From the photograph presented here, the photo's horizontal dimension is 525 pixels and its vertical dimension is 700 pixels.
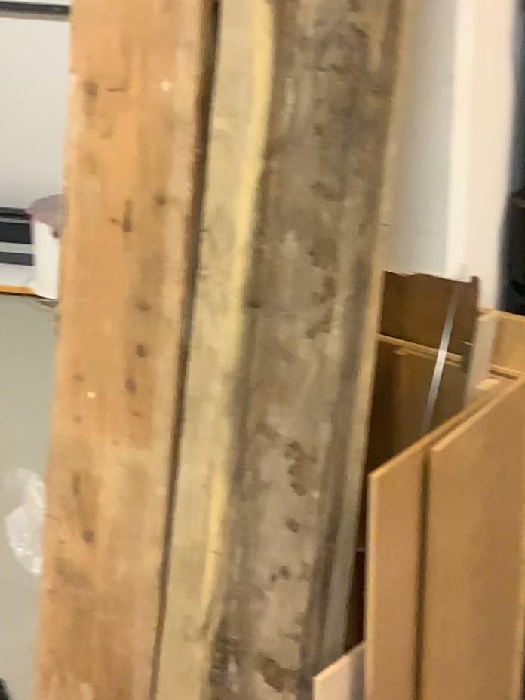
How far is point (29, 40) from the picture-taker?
4.58m

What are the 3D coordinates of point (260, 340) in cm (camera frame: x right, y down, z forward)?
(0, -1, 172)

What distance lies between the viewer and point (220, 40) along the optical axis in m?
1.68

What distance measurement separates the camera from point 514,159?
197 centimetres

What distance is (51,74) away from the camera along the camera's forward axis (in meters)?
4.57

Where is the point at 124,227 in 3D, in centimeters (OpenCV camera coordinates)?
(-21, -19, 186)

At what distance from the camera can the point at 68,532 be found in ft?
6.68

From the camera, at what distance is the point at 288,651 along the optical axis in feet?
5.93

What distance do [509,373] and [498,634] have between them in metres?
0.46

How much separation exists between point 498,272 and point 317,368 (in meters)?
0.47

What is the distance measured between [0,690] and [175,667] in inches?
20.8

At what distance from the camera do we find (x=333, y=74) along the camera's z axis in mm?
1566

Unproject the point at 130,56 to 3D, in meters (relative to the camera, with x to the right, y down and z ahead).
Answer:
(-0.20, -0.44, 1.79)

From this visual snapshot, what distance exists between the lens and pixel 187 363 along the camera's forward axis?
182 cm

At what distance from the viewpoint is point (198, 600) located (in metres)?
1.88
